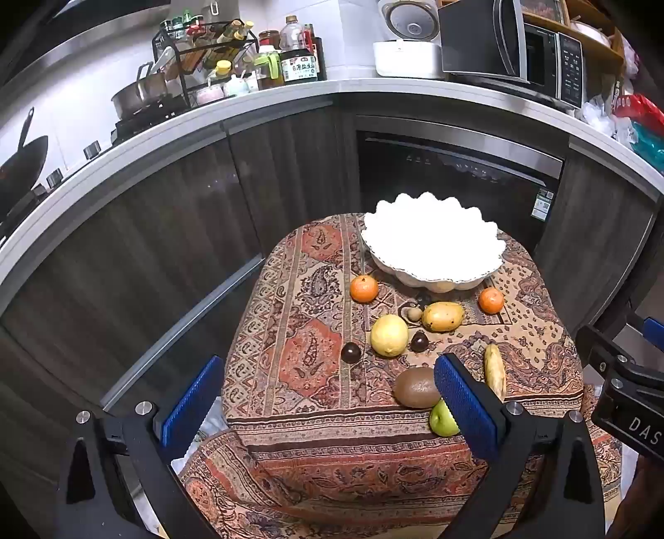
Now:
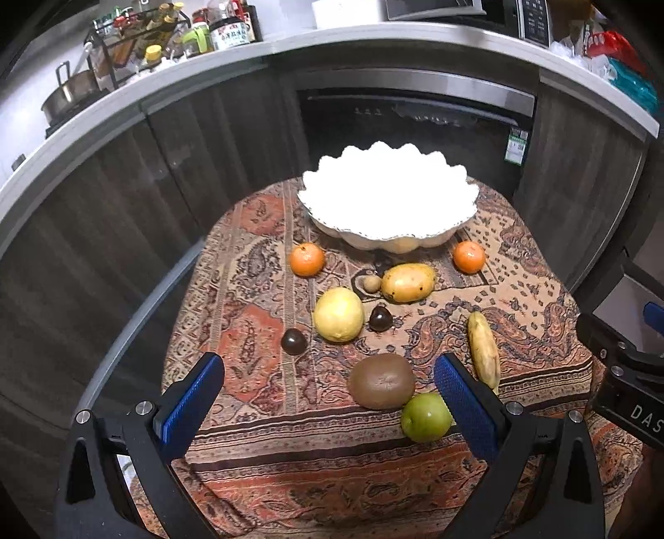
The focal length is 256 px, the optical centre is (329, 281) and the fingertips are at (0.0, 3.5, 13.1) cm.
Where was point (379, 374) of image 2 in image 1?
[418, 382]
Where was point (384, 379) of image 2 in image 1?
[421, 385]
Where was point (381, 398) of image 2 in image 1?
[417, 400]
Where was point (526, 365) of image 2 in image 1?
[527, 389]
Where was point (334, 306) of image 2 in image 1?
[389, 328]
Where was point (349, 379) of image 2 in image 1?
[393, 385]
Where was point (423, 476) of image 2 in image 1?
[441, 463]
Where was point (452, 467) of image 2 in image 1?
[464, 459]
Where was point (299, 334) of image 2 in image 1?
[357, 347]
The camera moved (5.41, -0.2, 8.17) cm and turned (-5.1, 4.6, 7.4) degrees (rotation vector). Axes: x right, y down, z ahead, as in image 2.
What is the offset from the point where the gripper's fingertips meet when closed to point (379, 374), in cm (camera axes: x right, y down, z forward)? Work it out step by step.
Match in image 1: (418, 382)
Lens distortion: too large to triangulate
Estimated depth ≈ 21.4 cm
Right of the camera ≈ 4.5 cm
Down from the camera ≈ 8.3 cm
Offset = (right, down, depth) − fingertips = (4.5, 8.3, 21.4) − (0.0, 3.5, 13.1) = (4.5, 4.8, 8.3) cm
Between the fingers? no
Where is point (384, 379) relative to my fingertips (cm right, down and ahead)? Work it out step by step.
Match in image 1: (421, 385)
Lens distortion: too large to triangulate
Estimated depth ≈ 21.1 cm
Right of the camera ≈ 4.9 cm
Down from the camera ≈ 8.6 cm
Offset = (right, down, depth) − fingertips = (4.9, 8.6, 21.1) − (0.0, 3.5, 13.1) = (4.9, 5.1, 8.0) cm
Between the fingers? no
